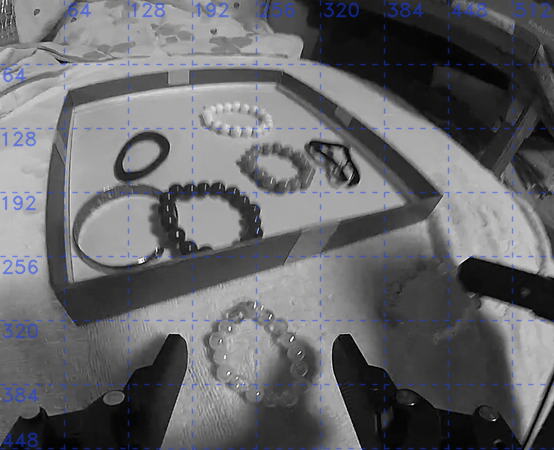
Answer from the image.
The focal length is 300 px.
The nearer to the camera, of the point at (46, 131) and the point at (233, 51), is the point at (46, 131).
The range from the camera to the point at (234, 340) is 12.5 cm.
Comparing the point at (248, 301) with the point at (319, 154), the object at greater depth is the point at (319, 154).
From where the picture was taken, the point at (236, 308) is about 13.7 cm away.
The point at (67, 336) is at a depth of 10.7 cm.
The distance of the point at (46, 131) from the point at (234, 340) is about 28.6 cm.
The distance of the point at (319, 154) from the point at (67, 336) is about 22.8 cm.
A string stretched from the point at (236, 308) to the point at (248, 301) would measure 0.7 cm.
